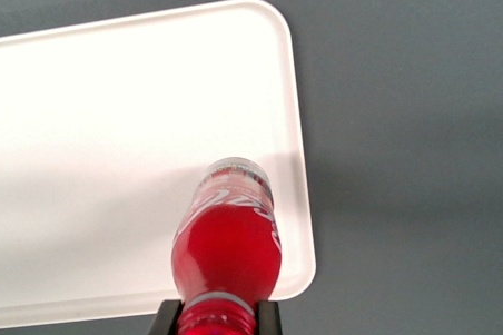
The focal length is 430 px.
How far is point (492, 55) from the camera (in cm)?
34.6
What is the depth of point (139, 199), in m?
0.387
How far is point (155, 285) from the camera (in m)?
0.412
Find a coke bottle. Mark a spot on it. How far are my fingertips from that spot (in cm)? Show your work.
Where the fingertips would meet: pixel (214, 324), depth ≈ 15.5 cm
Coke bottle: pixel (226, 243), depth ≈ 18.6 cm
Forward = object depth - fingertip depth = 18.6 - 15.5 = 3.1 cm
Right of the fingertips ≈ 0.3 cm
Down from the fingertips ≈ -2.5 cm
Total distance = sqrt(forward^2 + right^2 + down^2) = sqrt(3.1^2 + 0.3^2 + (-2.5)^2) = 4.0 cm
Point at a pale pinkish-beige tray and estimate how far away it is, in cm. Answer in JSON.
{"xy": [48, 155], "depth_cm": 37.7}
